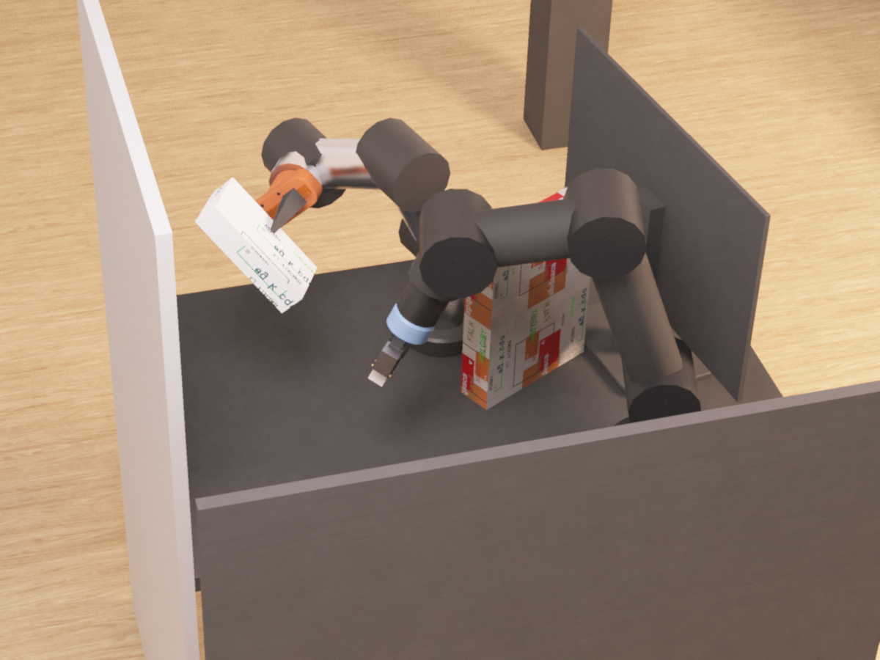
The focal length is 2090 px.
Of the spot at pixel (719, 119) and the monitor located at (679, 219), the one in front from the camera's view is the monitor located at (679, 219).
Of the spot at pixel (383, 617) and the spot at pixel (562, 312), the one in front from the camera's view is the spot at pixel (383, 617).
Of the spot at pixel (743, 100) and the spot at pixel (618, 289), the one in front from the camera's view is the spot at pixel (618, 289).
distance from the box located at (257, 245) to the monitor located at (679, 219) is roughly 2.0 feet
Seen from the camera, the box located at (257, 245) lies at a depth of 9.4 feet.
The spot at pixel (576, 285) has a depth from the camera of 10.1 feet.
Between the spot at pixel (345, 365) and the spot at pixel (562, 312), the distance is 1.1 feet.
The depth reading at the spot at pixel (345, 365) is 10.4 feet.
